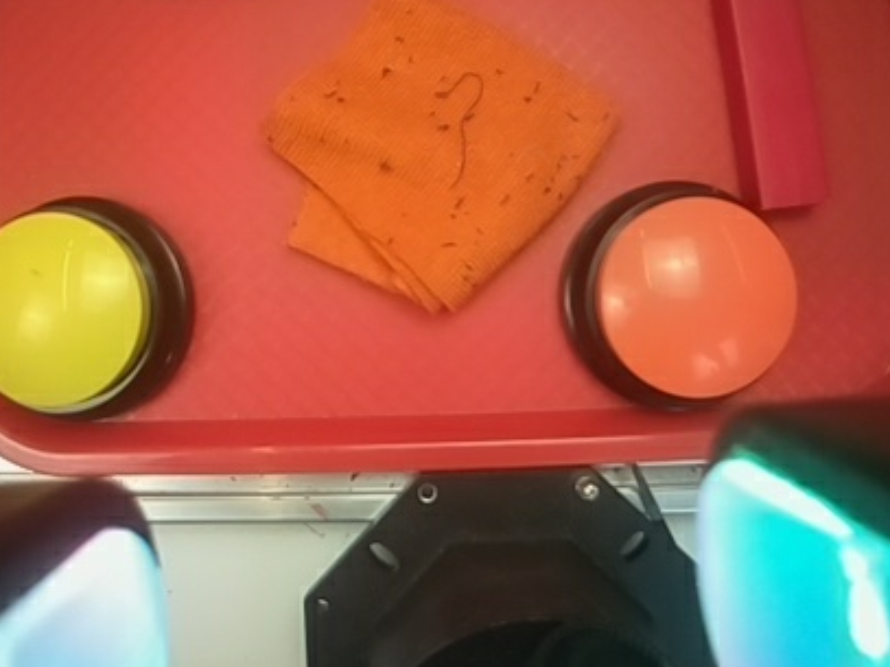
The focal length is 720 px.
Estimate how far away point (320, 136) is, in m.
0.295
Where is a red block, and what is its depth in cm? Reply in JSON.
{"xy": [770, 90], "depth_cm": 28.4}
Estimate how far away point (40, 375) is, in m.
0.256
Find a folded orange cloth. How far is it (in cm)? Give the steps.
Location: (438, 141)
Edges: (299, 81), (546, 226)
Apparent size = sqrt((546 - 299)**2 + (226 - 81)**2) = 286 px
True size ~ 11.8 cm
Distance = focal length * true size / apparent size = 720 * 11.8 / 286 = 29.7 cm
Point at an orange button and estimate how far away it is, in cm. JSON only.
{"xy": [694, 296], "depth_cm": 26.0}
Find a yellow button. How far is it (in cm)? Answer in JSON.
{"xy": [55, 309], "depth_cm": 25.6}
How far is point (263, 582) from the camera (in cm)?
30.3
